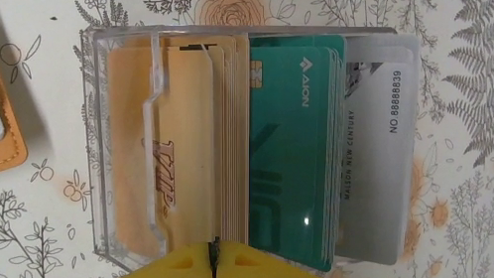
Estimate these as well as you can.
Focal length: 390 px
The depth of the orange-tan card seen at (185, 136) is 5.8 inches.
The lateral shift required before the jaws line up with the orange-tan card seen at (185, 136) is 0.3 inches to the left.
